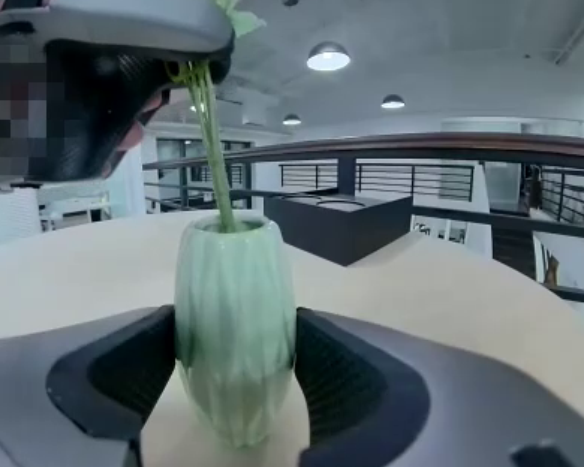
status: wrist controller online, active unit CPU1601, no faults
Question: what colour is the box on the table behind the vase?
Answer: The box is black.

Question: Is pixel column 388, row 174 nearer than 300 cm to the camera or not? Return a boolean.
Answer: False

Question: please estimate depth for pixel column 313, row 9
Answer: 224.6 cm

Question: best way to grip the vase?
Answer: Gently, around the body, kept upright

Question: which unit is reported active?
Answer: CPU1601

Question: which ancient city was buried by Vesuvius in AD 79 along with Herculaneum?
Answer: Pompeii

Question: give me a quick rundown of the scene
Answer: A gripper is around a ribbed vase on a pale tabletop, while a second gripper holds plant stems in the vase's opening. A box sits behind the vase near a railing. Beyond that is an indoor space with dome-shaped ceiling lights.

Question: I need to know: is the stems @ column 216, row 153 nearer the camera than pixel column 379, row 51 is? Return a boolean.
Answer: True

